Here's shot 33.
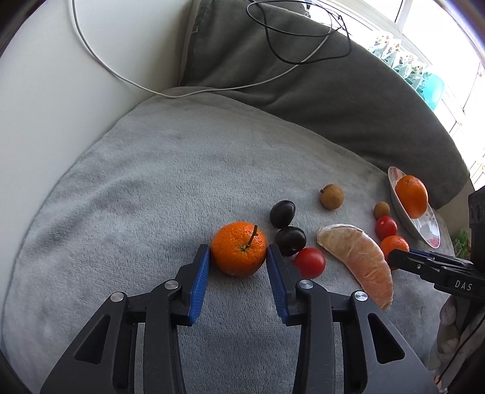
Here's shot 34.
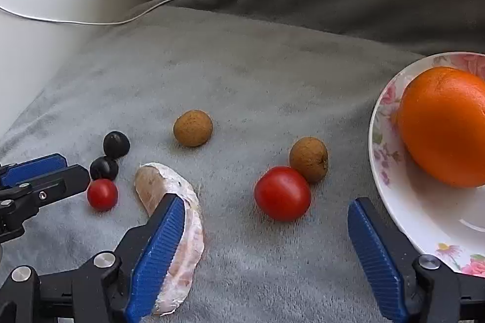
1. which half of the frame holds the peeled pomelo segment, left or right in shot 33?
right
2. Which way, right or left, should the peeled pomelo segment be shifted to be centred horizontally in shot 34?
right
